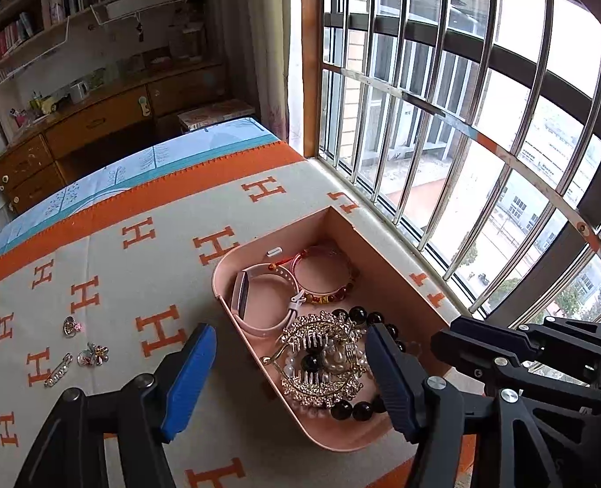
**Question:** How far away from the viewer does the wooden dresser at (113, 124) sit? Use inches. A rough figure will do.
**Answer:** 32

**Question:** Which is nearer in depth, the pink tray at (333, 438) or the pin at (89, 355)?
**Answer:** pink tray

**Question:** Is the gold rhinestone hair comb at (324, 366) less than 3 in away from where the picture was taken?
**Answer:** no

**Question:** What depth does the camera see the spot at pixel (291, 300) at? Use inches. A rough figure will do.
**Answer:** 8

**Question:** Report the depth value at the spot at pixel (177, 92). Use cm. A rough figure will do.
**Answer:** 88

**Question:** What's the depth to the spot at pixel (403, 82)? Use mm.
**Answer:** 560

